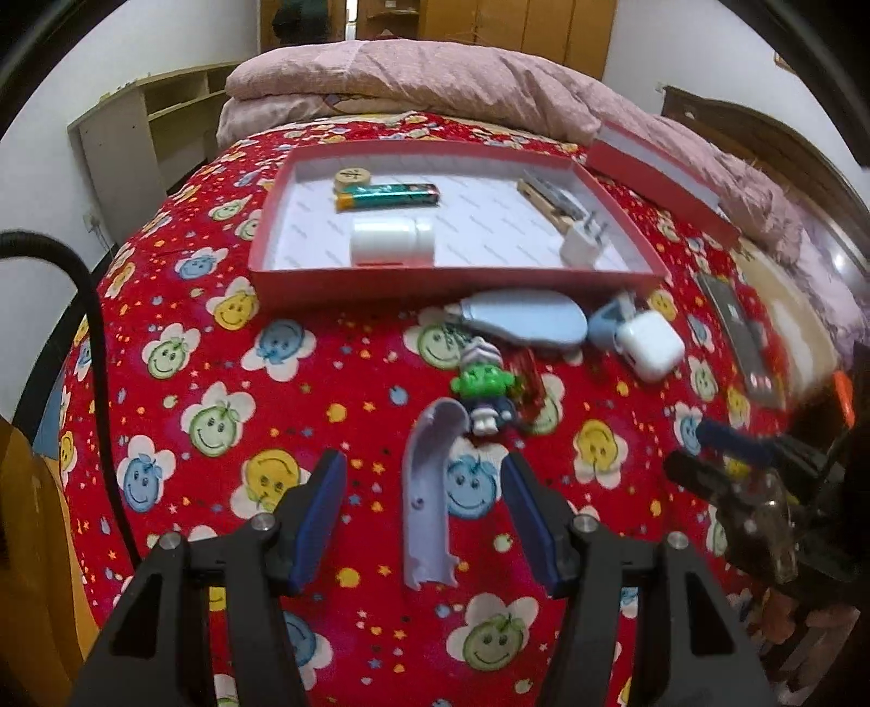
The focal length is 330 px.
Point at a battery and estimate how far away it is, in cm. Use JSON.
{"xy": [389, 196], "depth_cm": 22.5}
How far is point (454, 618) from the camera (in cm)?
10.9
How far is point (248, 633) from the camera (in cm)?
4.1
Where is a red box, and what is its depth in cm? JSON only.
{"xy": [435, 283], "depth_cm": 16.9}
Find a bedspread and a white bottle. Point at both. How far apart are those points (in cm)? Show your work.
Bedspread: pixel (229, 348), depth ≈ 16.1 cm
White bottle: pixel (392, 240), depth ≈ 15.6 cm
Difference across the image ≈ 10.5 cm
Depth difference = 16.1 - 15.6 = 0.5 cm
Straight-line distance = √(difference across the image² + depth difference²) = √(10.5² + 0.5²) = 10.5 cm
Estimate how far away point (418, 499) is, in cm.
13.1
